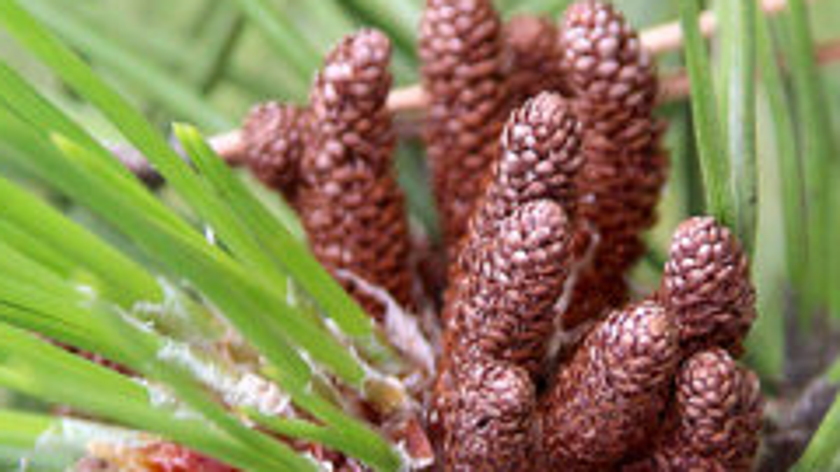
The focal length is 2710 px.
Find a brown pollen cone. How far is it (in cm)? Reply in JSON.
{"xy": [610, 148], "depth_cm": 17.8}
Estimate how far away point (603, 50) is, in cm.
17.5
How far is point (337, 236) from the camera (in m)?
0.179
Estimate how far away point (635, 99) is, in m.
0.176
